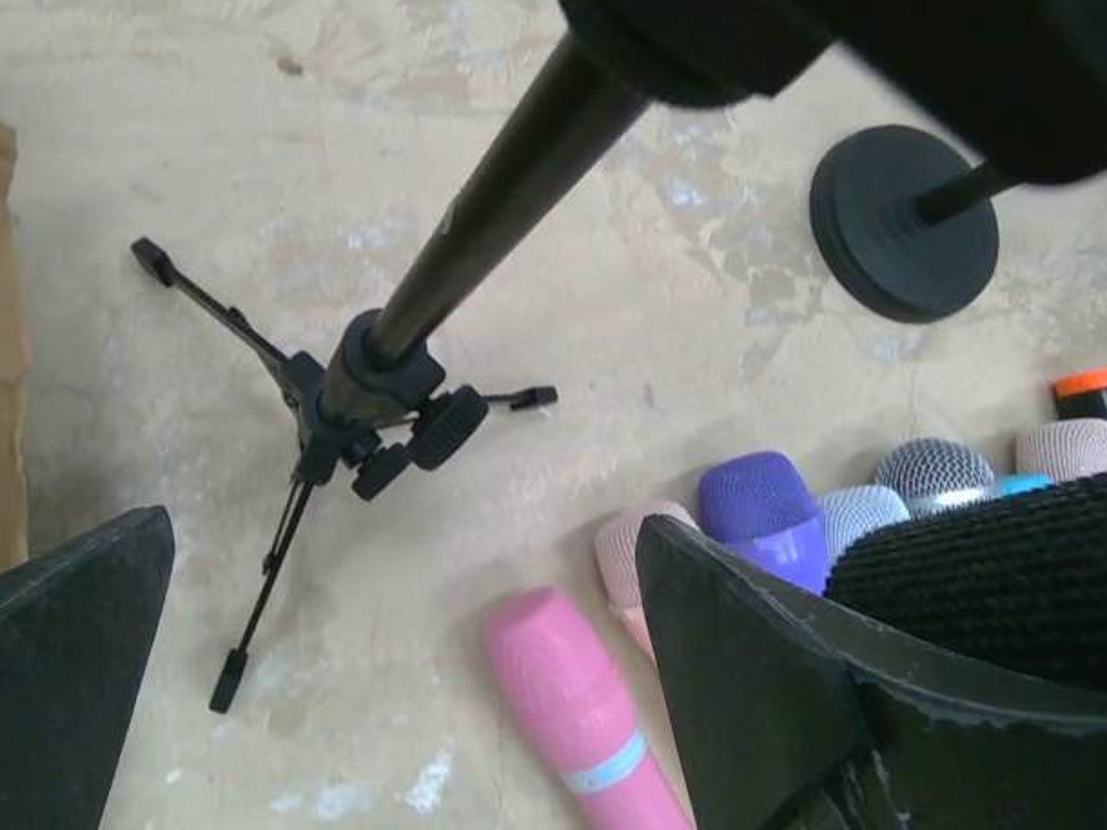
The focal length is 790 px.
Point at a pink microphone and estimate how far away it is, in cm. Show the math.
Location: (558, 674)
Edge pixels: (536, 747), (630, 699)
Apparent span = √((630 - 536)² + (747 - 699)²) = 106 px
Physical span ≈ 3.9 cm
Depth = focal length · physical span / apparent span = 790 · 3.9 / 106 = 29.1 cm
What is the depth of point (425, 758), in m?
0.31
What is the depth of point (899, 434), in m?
0.40
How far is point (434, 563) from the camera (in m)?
0.33
